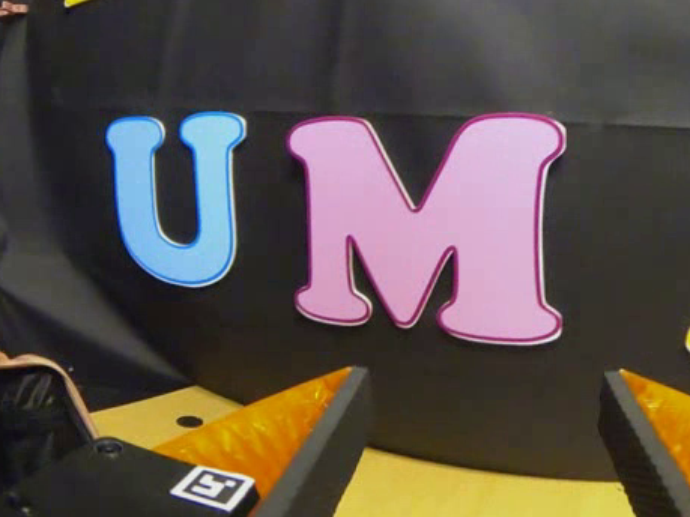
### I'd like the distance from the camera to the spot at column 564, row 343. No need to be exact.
50 centimetres or so.

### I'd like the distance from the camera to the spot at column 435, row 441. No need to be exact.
65 centimetres or so.

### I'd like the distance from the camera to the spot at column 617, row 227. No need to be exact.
44 centimetres or so.

